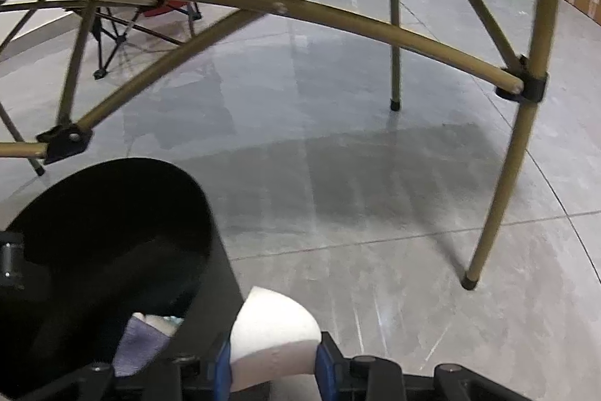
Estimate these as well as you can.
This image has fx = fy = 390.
Q: gripper aperture needed for the white tissue at 274,341? I need it in mm.
A: 32
